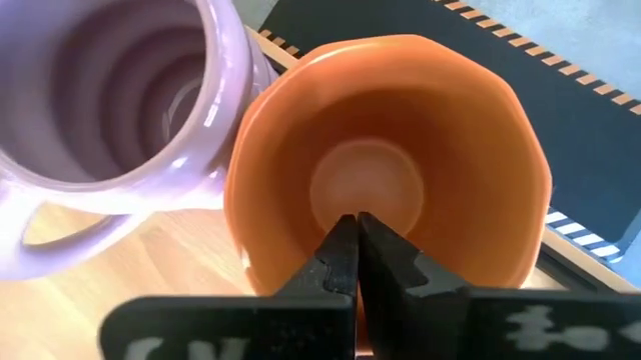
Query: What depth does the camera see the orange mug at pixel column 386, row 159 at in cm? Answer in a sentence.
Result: The camera sees the orange mug at pixel column 386, row 159 at a depth of 14.6 centimetres.
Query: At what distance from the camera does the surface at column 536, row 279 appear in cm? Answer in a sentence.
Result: From where the picture was taken, the surface at column 536, row 279 is about 30.1 centimetres away.
